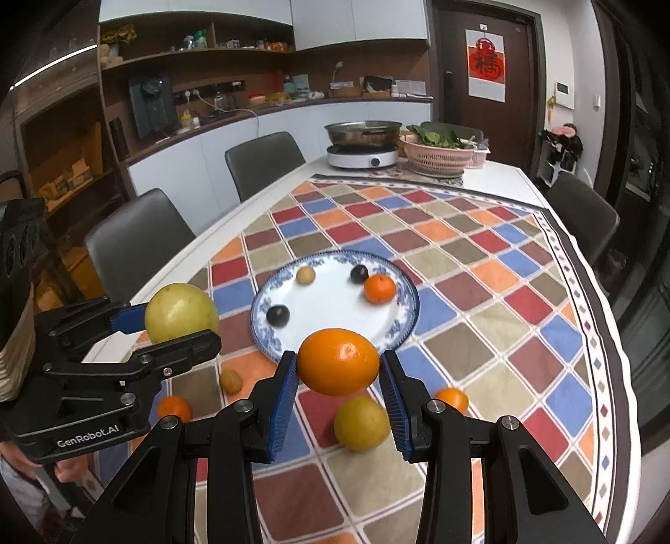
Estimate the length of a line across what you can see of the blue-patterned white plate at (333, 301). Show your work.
Physical span ≈ 22.0 cm
Edge pixels: (251, 310), (418, 296)
Apparent span = √((418 - 251)² + (310 - 296)²) = 168 px
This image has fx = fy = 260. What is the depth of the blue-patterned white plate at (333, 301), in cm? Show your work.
Depth = focal length · physical span / apparent span = 260 · 22.0 / 168 = 34.0 cm
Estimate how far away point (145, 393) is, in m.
0.08
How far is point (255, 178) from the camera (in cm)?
86.8
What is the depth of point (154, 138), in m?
0.94
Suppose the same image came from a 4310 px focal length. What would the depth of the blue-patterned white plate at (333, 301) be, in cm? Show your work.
Depth = focal length · physical span / apparent span = 4310 · 22.0 / 168 = 564.4 cm
